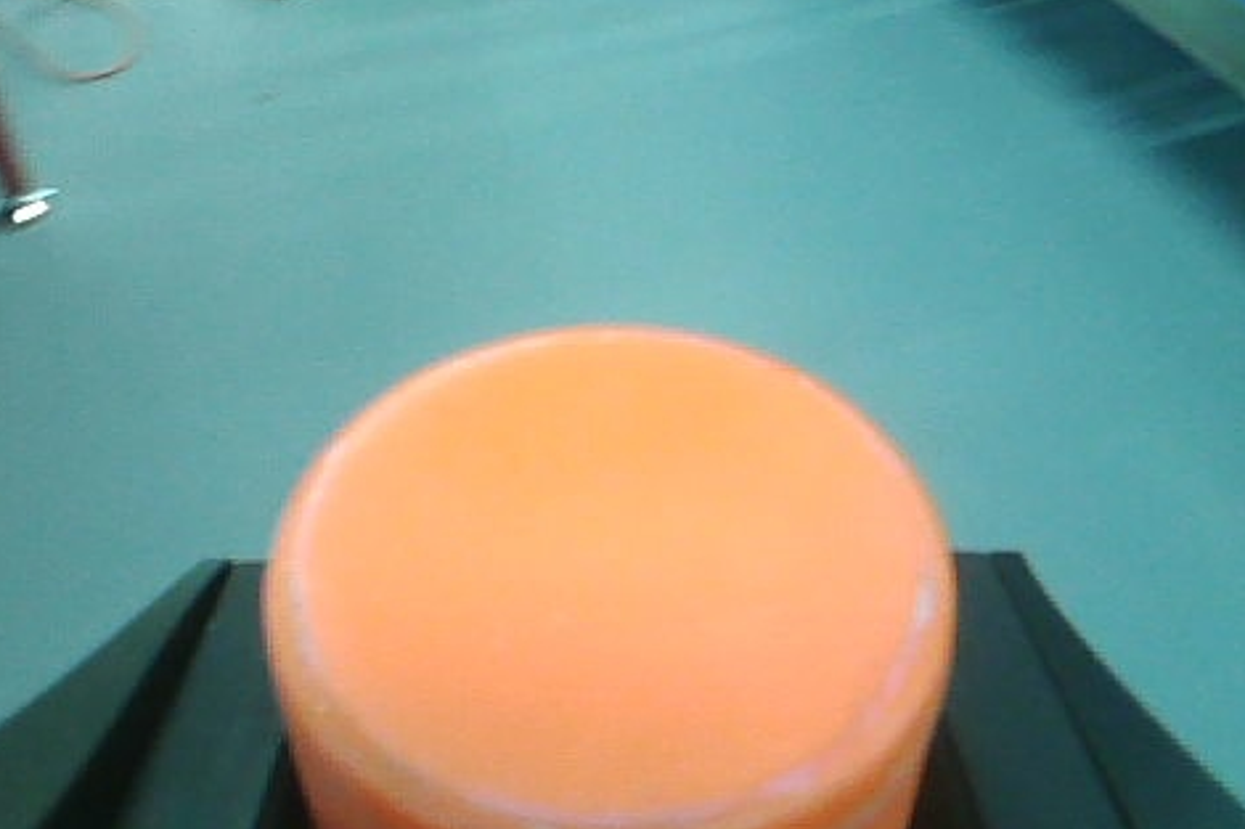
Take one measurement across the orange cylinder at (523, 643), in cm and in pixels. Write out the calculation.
True size ≈ 4.9 cm
Edges: (268, 643), (954, 643)
Size in the image = 954 - 268 = 686 px
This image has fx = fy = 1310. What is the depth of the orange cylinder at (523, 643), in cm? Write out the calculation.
Depth = focal length · true size / size in the image = 1310 · 4.9 / 686 = 9.4 cm
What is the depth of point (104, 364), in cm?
164.4
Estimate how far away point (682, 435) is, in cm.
10.6
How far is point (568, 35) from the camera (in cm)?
220.3
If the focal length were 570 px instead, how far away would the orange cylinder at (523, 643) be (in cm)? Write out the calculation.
Depth = focal length · true size / size in the image = 570 · 4.9 / 686 = 4.1 cm
